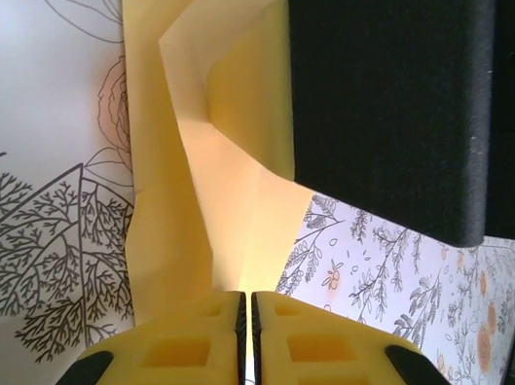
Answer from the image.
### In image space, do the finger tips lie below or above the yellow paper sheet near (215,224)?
below

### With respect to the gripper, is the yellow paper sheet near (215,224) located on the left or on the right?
left

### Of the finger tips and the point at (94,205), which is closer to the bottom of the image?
the finger tips

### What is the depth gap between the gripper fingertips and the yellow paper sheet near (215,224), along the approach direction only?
approximately 1.2 in

